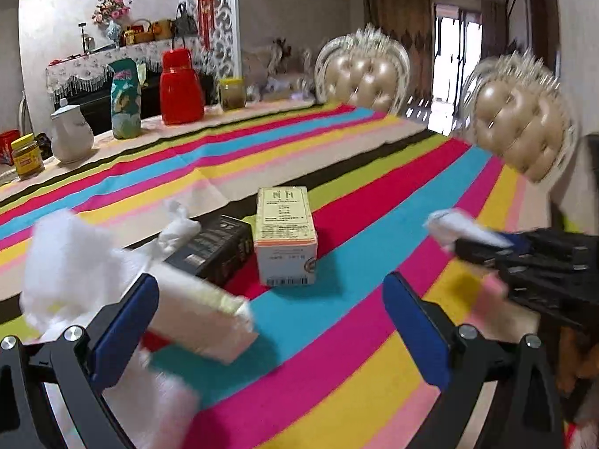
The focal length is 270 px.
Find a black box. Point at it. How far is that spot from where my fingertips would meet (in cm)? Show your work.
Where the fingertips would meet: pixel (270, 270), depth ≈ 13.1 cm
Black box: pixel (212, 247), depth ≈ 23.5 cm
Forward = object depth - fingertip depth = 23.5 - 13.1 = 10.4 cm
Right of the fingertips ≈ -5.2 cm
Down from the fingertips ≈ 0.7 cm
Distance = √(forward² + right² + down²) = √(10.4² + (-5.2)² + 0.7²) = 11.6 cm
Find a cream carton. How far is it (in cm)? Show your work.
Location: (285, 236)
Edge pixels: (254, 238), (316, 234)
Span in pixels = √((316 - 254)² + (238 - 234)²) = 62 px
Actual span ≈ 5.2 cm
Depth = focal length × actual span / span in pixels = 270 × 5.2 / 62 = 22.6 cm
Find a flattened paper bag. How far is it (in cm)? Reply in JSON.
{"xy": [197, 316], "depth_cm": 15.1}
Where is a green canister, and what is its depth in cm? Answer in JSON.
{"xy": [126, 99], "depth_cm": 66.0}
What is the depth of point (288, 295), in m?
0.232
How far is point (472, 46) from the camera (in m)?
3.372
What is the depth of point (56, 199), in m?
0.405
